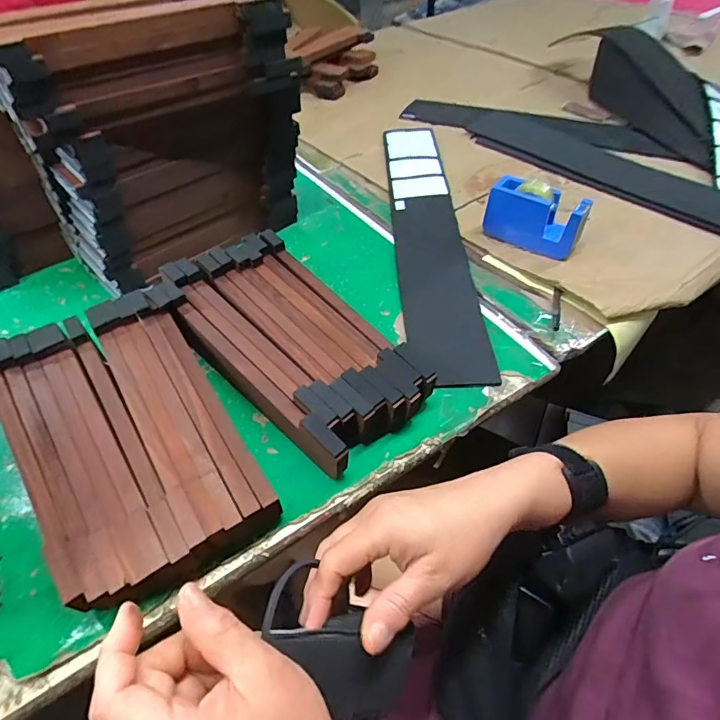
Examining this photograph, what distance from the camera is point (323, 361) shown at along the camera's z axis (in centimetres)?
49.1

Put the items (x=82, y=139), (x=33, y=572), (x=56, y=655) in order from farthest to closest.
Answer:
(x=82, y=139) > (x=33, y=572) > (x=56, y=655)

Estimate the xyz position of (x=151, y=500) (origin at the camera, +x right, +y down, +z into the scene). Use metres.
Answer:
(-0.177, 0.120, 0.391)

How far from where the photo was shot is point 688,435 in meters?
0.37

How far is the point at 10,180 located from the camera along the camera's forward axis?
604 mm

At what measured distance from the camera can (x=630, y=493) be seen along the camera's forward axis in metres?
0.35

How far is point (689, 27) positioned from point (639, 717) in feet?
5.73

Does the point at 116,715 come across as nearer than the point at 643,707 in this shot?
Yes

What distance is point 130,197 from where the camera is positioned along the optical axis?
57.9 centimetres

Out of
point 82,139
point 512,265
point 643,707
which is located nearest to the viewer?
point 643,707

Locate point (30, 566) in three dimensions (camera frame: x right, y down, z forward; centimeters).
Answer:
(-29.2, 18.2, 40.7)

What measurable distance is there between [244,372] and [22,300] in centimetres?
41.1

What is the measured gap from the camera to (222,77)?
54.2 cm

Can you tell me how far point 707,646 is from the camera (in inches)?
9.59

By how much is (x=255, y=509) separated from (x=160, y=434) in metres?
0.13

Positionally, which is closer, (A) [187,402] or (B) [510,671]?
(B) [510,671]

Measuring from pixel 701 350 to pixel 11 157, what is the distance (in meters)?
1.66

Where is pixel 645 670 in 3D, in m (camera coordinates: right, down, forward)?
(0.164, 0.179, 0.265)

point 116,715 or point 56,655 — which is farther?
point 56,655

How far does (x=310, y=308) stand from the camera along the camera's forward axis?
53.4 cm

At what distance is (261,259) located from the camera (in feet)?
1.88

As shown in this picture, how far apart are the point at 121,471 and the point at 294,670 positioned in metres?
0.26

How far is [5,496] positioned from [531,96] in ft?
3.79
